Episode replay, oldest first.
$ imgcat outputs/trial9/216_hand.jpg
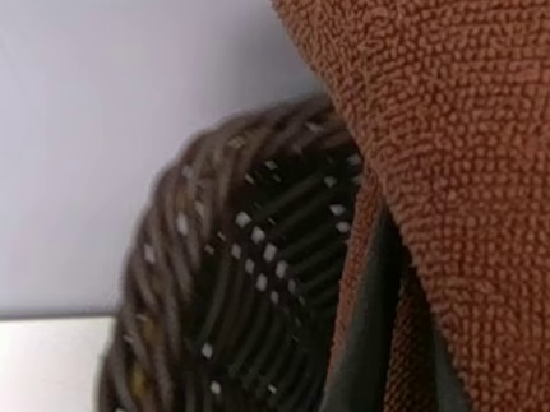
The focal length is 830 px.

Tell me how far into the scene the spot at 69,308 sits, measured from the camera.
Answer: 30.0cm
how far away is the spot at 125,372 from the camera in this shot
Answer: 15.9cm
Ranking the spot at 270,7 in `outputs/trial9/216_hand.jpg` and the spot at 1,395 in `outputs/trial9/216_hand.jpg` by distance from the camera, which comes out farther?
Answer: the spot at 1,395 in `outputs/trial9/216_hand.jpg`
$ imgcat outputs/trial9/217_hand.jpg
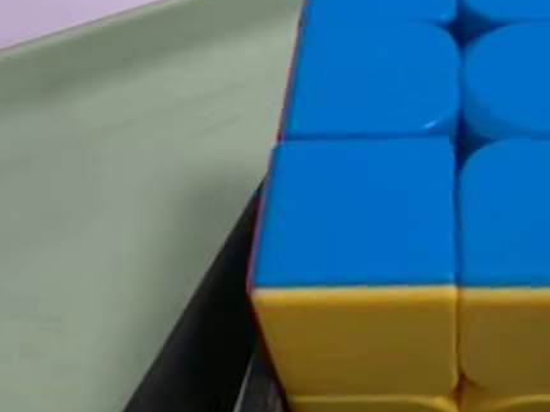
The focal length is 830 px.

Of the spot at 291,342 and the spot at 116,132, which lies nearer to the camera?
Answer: the spot at 291,342
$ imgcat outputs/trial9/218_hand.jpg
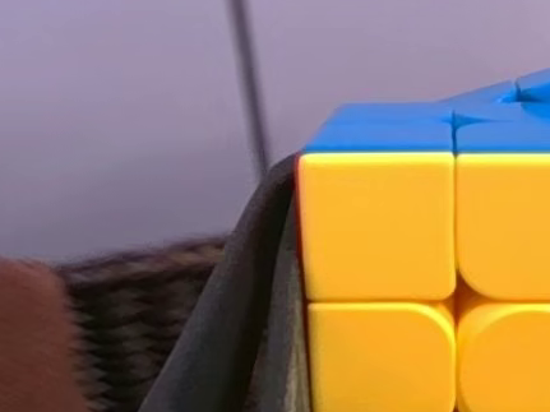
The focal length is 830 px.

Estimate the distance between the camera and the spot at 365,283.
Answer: 11.1cm
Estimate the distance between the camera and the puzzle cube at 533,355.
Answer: 10.8cm
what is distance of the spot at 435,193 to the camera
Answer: 10.5cm
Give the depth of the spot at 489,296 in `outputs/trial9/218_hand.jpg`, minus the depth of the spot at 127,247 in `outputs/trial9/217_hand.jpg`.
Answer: -4.0cm
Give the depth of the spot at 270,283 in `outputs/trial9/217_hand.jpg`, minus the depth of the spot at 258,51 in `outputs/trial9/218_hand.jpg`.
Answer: -19.8cm
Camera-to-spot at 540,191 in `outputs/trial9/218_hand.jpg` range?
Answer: 10.2cm
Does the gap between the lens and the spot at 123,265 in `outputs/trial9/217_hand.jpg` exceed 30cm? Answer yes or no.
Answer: no
